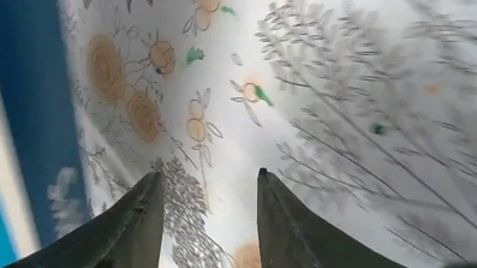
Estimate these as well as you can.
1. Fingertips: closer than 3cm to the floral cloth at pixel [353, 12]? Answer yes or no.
no
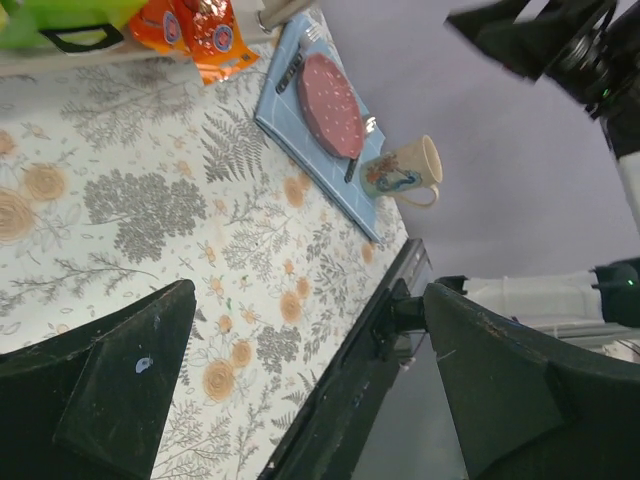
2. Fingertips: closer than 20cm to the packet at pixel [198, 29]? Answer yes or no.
no
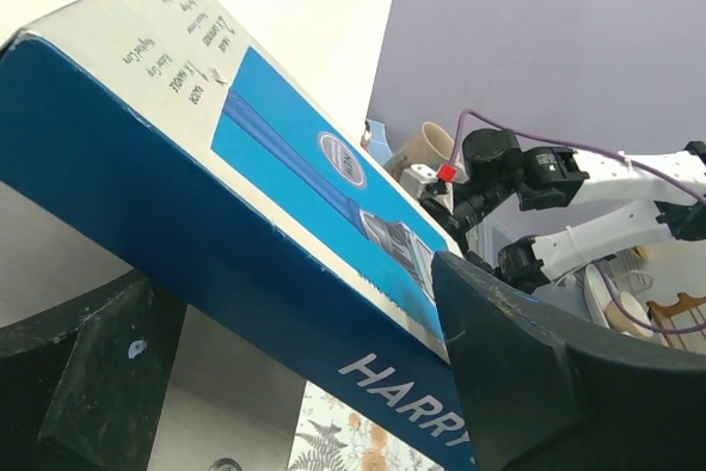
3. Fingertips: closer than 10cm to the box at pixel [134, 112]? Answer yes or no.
yes
